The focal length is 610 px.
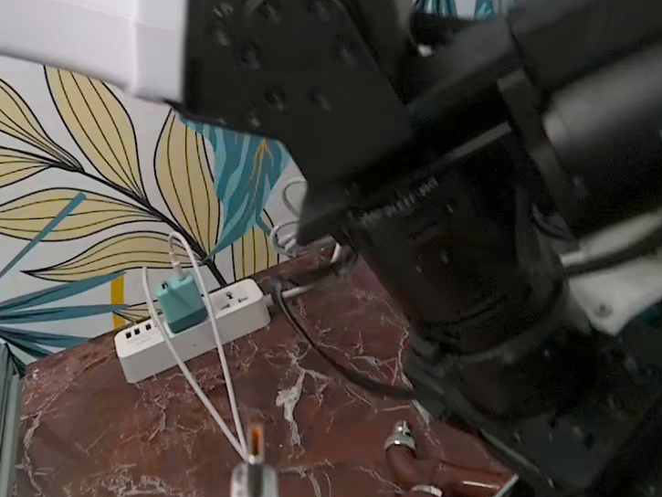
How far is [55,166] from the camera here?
2.190 feet

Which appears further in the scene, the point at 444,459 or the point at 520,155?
the point at 444,459

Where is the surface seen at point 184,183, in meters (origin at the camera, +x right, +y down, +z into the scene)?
(-0.183, -0.075, 0.737)

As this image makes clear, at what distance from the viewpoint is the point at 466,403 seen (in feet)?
0.845

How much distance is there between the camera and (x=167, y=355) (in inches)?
24.01

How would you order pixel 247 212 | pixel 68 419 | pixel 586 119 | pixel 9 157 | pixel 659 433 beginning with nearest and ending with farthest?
pixel 586 119
pixel 659 433
pixel 68 419
pixel 9 157
pixel 247 212

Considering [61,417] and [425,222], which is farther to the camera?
[61,417]

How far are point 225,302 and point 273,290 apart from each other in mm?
70

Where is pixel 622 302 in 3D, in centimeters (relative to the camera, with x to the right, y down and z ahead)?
(9.8, 1.7, 22.8)

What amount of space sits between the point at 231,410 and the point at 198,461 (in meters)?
0.059

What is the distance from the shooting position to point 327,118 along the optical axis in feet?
0.589

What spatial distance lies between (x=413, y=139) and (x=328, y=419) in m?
0.370

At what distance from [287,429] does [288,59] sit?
0.392m

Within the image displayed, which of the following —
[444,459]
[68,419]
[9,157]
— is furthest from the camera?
[9,157]

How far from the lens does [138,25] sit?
17.9 cm

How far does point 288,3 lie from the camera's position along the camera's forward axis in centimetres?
16.6

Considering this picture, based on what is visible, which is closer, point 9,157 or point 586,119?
point 586,119

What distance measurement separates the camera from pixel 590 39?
17.7 centimetres

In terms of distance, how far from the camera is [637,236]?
20.0cm

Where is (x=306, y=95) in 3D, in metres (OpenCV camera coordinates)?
(-0.008, -0.041, 0.177)

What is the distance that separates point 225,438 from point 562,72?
0.420 metres

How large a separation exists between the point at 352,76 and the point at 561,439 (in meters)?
0.147

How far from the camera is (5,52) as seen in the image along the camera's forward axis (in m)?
0.199
